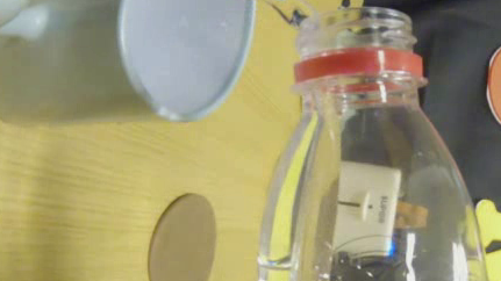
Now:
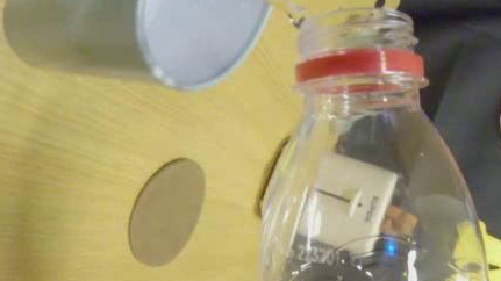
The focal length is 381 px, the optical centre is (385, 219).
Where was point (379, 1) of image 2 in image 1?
[344, 2]
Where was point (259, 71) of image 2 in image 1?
[246, 94]
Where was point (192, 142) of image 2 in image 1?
[195, 176]
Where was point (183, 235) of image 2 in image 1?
[203, 268]
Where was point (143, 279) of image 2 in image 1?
out of view
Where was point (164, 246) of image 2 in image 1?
out of view
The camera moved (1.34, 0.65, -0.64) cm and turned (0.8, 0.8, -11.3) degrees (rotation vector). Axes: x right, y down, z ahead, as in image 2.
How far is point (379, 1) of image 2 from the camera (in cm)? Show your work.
Same point in image 1: (344, 2)
Lens distortion: too large to triangulate
Estimated depth: about 66.7 cm
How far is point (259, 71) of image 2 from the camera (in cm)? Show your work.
Same point in image 1: (246, 94)
Lens distortion: too large to triangulate
Estimated depth: about 38.9 cm
